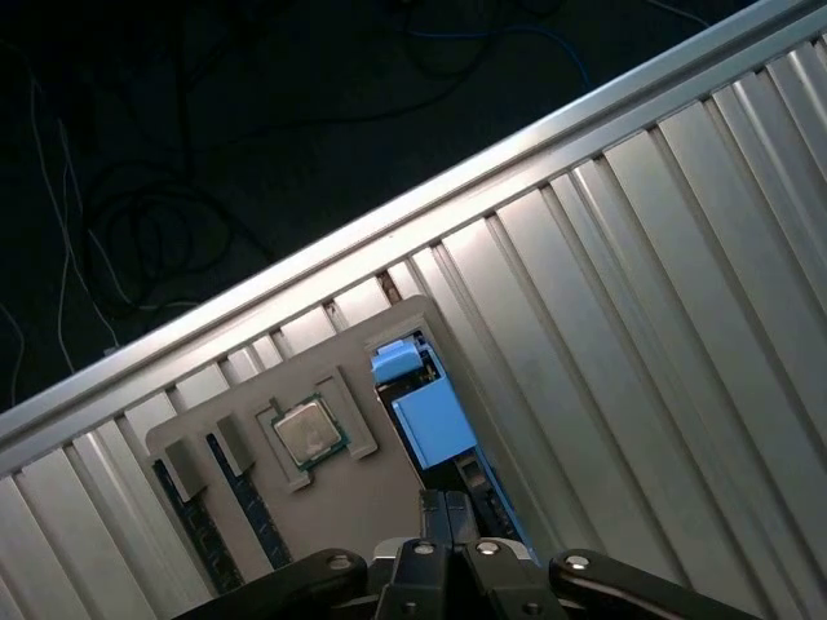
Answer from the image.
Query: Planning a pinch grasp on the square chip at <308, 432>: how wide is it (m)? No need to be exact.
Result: Around 0.03 m.
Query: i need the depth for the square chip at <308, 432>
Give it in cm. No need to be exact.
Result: Around 32 cm.
